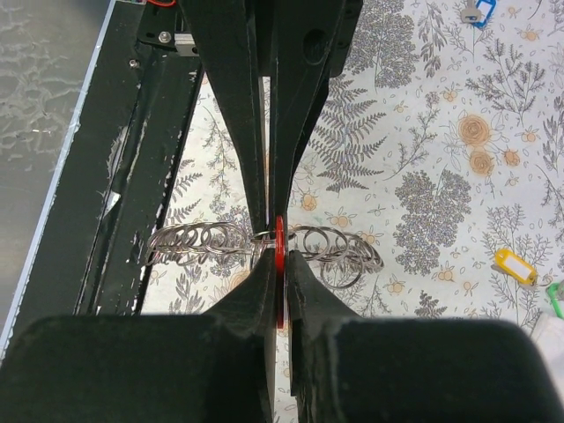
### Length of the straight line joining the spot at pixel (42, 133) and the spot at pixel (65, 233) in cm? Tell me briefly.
12.2 cm or so.

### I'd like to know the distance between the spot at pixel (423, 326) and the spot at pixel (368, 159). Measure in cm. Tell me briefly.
Approximately 38.7 cm.

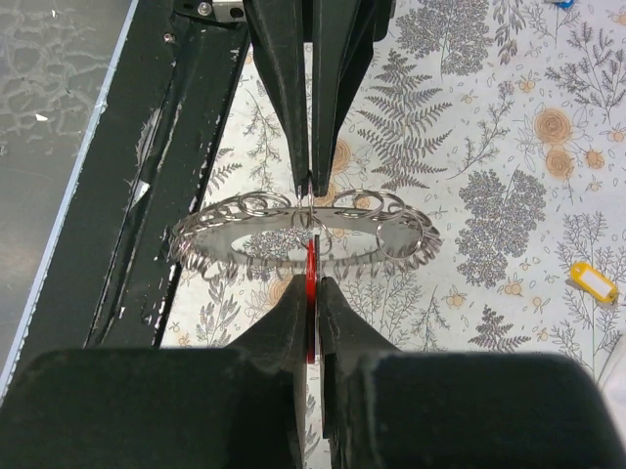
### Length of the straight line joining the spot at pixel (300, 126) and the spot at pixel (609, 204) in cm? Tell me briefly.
40.1 cm or so.

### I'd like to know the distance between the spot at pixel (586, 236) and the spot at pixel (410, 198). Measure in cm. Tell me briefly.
Approximately 18.4 cm.

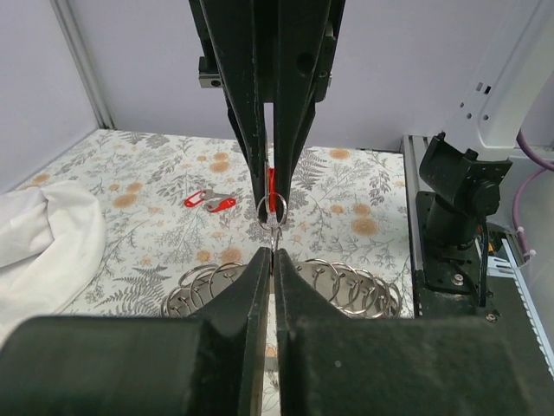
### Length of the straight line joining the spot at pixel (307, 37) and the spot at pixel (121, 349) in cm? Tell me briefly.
13.5 cm or so.

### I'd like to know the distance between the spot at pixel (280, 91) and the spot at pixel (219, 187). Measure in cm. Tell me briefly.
Approximately 46.6 cm.

